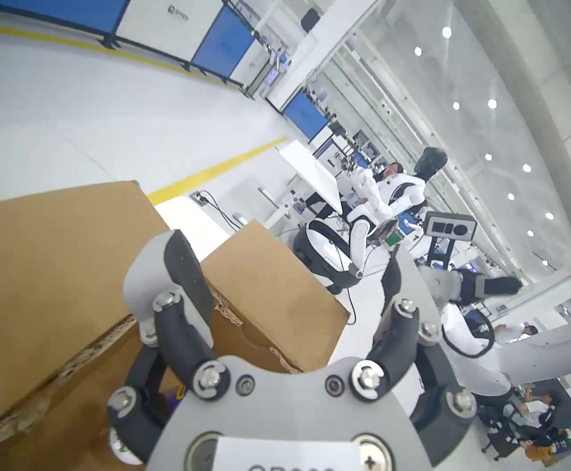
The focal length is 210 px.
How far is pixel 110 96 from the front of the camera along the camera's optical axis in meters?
1.536

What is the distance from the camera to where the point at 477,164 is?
7236mm

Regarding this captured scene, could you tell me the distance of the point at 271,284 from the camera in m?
0.299

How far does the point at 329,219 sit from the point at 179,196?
1.935 m

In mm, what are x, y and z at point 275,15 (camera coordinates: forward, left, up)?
(6074, 479, 6707)

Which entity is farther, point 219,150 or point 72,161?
point 219,150

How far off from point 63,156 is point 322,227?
6.046 ft

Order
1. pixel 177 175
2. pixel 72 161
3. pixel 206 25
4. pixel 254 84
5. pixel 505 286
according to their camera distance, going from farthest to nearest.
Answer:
pixel 254 84 > pixel 206 25 > pixel 177 175 > pixel 72 161 > pixel 505 286

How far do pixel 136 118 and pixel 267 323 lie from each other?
207.3 centimetres

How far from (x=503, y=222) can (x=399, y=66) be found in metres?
6.341

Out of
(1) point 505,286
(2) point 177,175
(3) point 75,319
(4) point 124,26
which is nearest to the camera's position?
(3) point 75,319

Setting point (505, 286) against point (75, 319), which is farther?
point (505, 286)

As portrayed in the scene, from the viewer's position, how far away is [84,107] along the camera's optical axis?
1.285 metres

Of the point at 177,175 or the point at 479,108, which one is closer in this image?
the point at 177,175

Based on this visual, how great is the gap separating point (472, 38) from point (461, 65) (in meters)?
0.810

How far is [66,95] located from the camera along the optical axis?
122.1 cm

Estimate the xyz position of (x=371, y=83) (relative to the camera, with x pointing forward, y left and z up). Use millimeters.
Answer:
(7376, -2850, 5423)

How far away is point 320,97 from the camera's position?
762.9 centimetres

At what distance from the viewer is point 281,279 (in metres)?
0.311

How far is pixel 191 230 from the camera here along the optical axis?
50.52 inches

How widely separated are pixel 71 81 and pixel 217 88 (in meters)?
2.960

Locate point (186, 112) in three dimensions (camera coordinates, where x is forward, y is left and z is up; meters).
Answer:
(2.313, 1.166, 1.373)

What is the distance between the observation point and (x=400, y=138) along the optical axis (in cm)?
804.4
